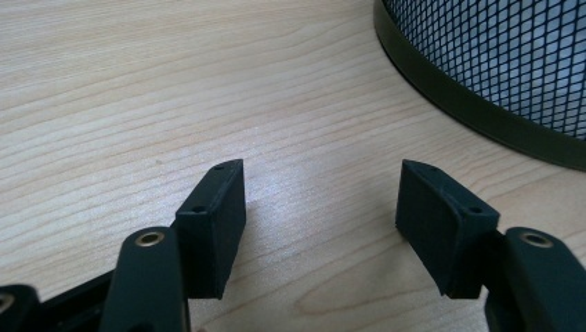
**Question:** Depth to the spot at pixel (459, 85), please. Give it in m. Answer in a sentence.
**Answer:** The depth of the spot at pixel (459, 85) is 0.136 m.

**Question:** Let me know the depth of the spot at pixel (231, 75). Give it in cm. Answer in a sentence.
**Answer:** The z-distance from the camera to the spot at pixel (231, 75) is 15.4 cm.

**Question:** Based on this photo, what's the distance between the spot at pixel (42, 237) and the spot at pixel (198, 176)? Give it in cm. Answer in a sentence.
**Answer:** The spot at pixel (42, 237) and the spot at pixel (198, 176) sit about 6.0 cm from each other.

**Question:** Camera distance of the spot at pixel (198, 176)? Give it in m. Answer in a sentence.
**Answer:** The spot at pixel (198, 176) has a depth from the camera of 0.125 m.

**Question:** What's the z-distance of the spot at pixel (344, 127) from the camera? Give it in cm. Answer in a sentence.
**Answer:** In camera coordinates, the spot at pixel (344, 127) has a depth of 13.9 cm.

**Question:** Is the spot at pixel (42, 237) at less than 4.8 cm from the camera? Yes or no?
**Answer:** no

